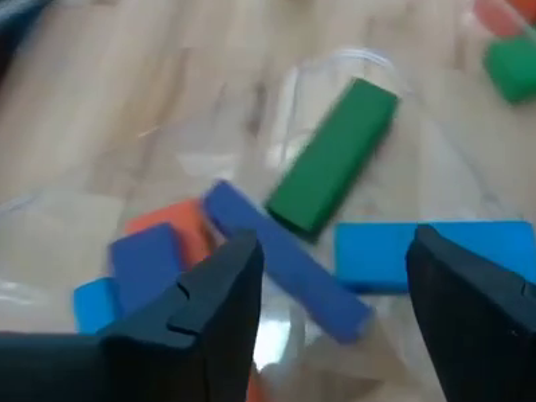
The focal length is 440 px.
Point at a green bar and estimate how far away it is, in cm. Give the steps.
Pixel: (310, 191)
Edge pixels: (310, 140), (357, 173)
Span in the image = √((357 − 310)² + (173 − 140)²) = 57 px
Physical span ≈ 2.5 cm
Distance = focal length × physical span / span in the image = 440 × 2.5 / 57 = 19.3 cm
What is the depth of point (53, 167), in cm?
21.3
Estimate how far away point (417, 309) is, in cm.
9.8
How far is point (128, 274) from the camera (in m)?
0.16
